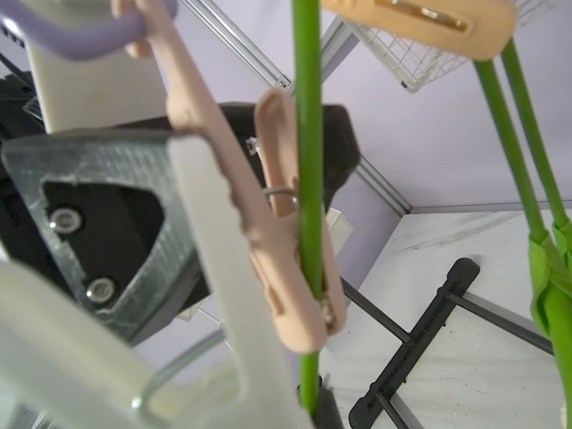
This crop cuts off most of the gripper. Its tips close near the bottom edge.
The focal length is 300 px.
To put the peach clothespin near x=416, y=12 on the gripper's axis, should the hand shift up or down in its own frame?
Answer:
Up
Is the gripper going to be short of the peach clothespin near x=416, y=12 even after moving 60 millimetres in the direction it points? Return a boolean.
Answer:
False
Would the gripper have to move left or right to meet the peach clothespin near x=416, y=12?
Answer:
right
